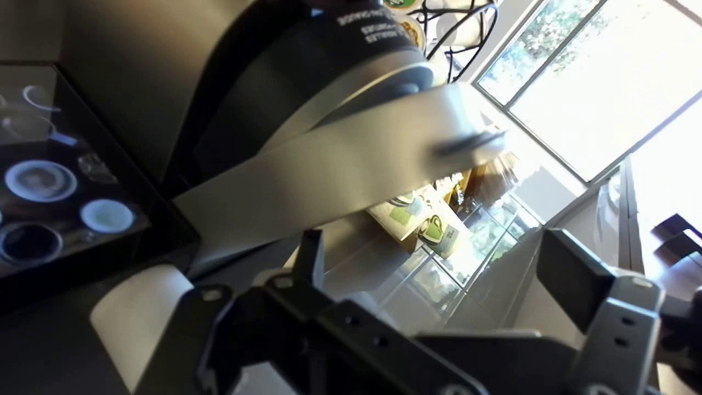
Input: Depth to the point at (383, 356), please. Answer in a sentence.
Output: The point at (383, 356) has a depth from the camera of 8.0 cm.
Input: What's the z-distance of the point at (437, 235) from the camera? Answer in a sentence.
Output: From where the picture was taken, the point at (437, 235) is about 60.3 cm away.
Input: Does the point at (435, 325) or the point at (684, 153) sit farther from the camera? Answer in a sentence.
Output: Of the pair the point at (435, 325) and the point at (684, 153), the one farther out is the point at (684, 153).
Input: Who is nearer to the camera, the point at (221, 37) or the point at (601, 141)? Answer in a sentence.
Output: Of the point at (601, 141) and the point at (221, 37), the one nearer the lens is the point at (221, 37).
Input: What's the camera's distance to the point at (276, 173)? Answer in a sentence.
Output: From where the picture was taken, the point at (276, 173) is about 15.1 cm away.
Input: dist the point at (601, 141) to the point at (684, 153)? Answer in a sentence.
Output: The segment joining the point at (601, 141) and the point at (684, 153) has a length of 50.6 cm.
